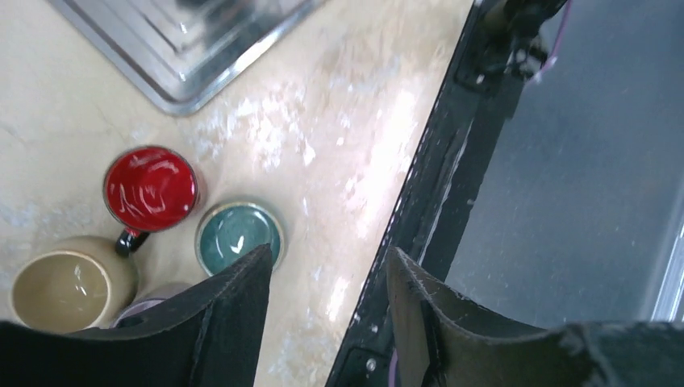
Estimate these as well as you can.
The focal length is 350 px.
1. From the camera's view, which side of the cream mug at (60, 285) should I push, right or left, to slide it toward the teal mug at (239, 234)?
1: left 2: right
1
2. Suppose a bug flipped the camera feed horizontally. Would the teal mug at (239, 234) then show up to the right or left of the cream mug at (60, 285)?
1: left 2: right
1
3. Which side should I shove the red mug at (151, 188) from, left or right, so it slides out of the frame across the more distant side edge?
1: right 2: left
2
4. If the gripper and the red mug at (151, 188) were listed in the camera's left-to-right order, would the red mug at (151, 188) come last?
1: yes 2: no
2
